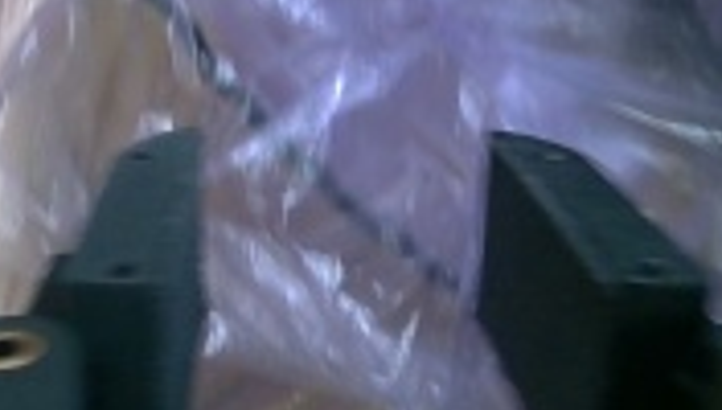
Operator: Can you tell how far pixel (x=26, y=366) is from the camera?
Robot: Measured from the camera, pixel (x=26, y=366) is 6.5 centimeters away.
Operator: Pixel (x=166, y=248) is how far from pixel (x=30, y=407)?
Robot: The straight-line distance between pixel (x=30, y=407) and pixel (x=166, y=248) is 2.0 centimeters.
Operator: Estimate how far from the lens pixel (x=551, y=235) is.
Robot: The camera is separated from pixel (x=551, y=235) by 8.4 centimeters.
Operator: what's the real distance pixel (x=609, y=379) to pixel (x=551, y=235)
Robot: The vector from pixel (x=609, y=379) to pixel (x=551, y=235) has a length of 1.4 centimeters.
